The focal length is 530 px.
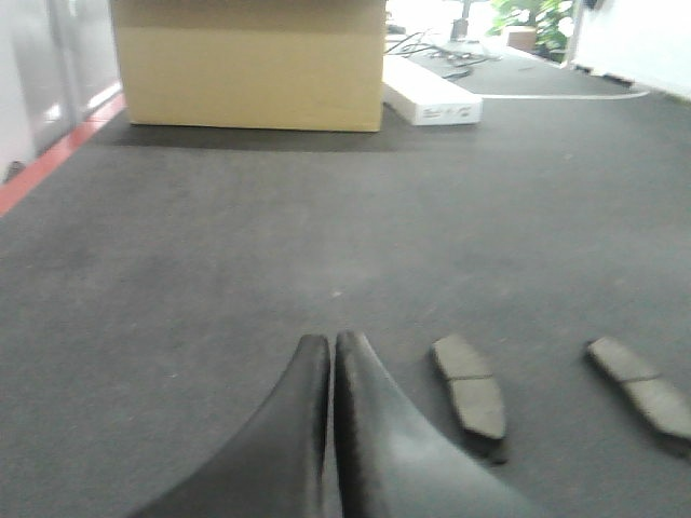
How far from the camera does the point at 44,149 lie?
2.831 ft

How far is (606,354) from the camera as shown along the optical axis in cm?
40.0

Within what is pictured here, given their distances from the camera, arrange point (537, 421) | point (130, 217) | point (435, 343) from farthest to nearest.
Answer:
point (130, 217) → point (435, 343) → point (537, 421)

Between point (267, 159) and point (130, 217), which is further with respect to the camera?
point (267, 159)

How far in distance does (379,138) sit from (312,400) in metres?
0.882

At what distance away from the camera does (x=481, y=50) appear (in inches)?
82.78

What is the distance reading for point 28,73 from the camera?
32.60 inches

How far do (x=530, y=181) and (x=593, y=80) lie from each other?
0.964 metres

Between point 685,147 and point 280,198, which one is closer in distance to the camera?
point 280,198

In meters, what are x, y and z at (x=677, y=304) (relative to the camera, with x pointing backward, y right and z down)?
(-0.487, 0.315, 0.062)

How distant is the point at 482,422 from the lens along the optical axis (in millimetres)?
333

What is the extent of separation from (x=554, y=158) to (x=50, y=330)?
2.515ft

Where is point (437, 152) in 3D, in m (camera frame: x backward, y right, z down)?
(-0.883, 0.177, -0.139)

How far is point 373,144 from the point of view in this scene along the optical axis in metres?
0.917

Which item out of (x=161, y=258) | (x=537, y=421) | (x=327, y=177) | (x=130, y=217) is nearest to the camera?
(x=537, y=421)

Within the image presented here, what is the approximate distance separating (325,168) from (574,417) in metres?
0.518

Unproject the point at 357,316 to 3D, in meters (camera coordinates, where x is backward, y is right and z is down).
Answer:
(-0.453, 0.023, 0.069)

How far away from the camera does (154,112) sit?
0.943 meters

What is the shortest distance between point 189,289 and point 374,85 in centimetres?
58.6

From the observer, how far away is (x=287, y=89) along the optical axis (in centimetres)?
93.0

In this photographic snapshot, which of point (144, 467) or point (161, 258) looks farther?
point (161, 258)

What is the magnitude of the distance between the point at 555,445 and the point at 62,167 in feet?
2.317

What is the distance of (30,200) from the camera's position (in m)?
0.653
